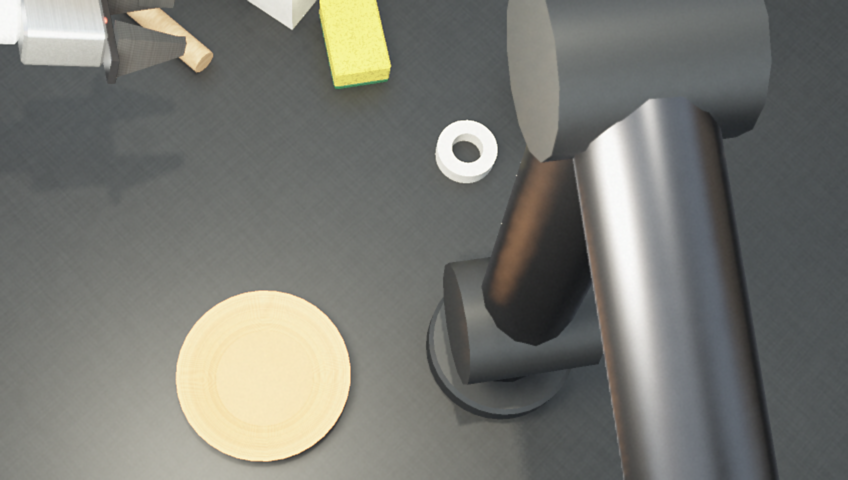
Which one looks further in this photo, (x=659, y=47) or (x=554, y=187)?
(x=554, y=187)

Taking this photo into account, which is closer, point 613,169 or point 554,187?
point 613,169

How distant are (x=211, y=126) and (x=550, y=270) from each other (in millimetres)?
474

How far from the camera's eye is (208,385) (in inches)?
42.39

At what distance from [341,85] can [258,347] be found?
0.909 ft

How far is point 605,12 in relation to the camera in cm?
59.4

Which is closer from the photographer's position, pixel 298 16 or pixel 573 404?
pixel 573 404

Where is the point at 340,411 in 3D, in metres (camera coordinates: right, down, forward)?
(-0.075, 0.155, 1.067)

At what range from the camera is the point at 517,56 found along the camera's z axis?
66.4cm

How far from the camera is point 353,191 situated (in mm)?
1157

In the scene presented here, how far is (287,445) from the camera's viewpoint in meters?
1.057

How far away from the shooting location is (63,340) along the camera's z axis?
108.4 centimetres

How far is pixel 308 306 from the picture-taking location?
1.095 m

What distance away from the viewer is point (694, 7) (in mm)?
600

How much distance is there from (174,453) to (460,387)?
0.263m

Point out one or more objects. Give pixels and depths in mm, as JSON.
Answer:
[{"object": "sponge", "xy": [354, 42], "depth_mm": 1170}]

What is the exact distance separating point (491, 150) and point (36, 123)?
1.452 feet

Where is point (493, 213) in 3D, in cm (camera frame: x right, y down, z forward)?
(6.8, -2.6, 116.5)
